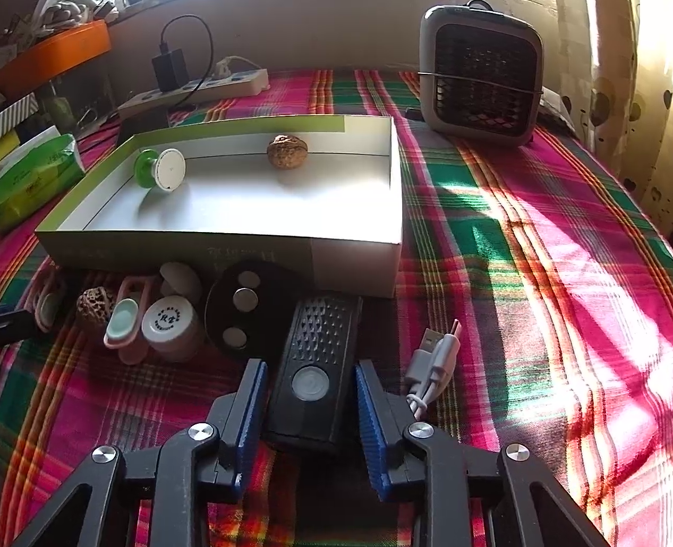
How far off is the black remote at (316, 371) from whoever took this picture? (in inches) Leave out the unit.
4.3
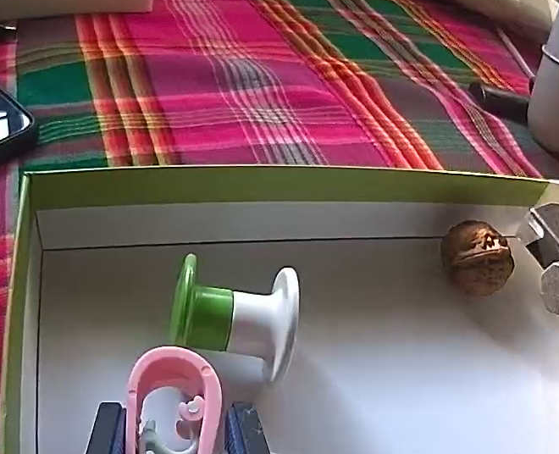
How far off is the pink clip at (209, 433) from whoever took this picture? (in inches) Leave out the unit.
4.2
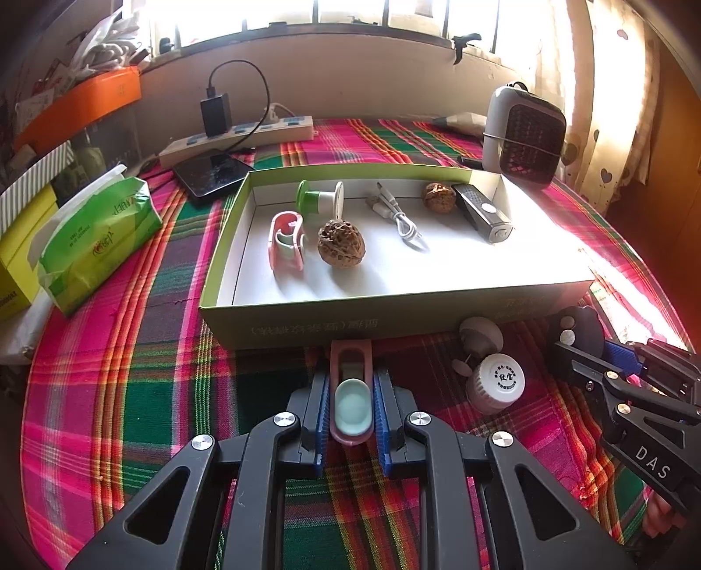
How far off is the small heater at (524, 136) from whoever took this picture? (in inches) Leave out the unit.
9.3
